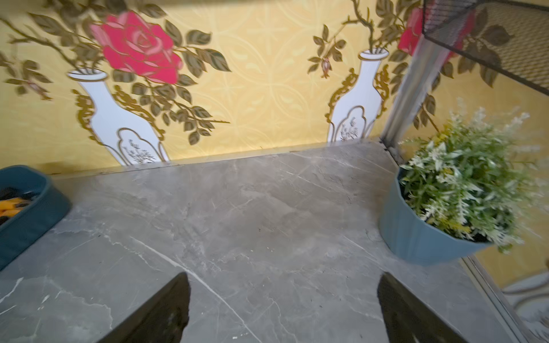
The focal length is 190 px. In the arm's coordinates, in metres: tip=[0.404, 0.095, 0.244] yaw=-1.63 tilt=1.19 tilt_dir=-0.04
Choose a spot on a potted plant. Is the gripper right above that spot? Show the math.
Potted plant: pixel (445, 208)
Spot straight below the gripper: (286, 329)
Gap right in the image ≈ 0.182 m
Gap up in the image ≈ 0.094 m
Image right, in the arm's axes = (cos(yaw), sin(yaw)) = (cos(-1.63), sin(-1.63)) = (-0.059, -0.998)
Image up, in the arm's axes = (-sin(yaw), cos(yaw)) = (0.998, -0.059)
Move = gap right · image right + gap up · image up = 0.182 · (-0.059, -0.998) + 0.094 · (0.998, -0.059) = (0.083, -0.187) m
New position = tip + move = (0.404, 0.095) + (0.083, -0.187) = (0.487, -0.092) m
Length of the move = √(0.083² + (-0.187)²) = 0.205 m
Lined up (within 0.02 m)? 0.205 ≥ 0.02, so no
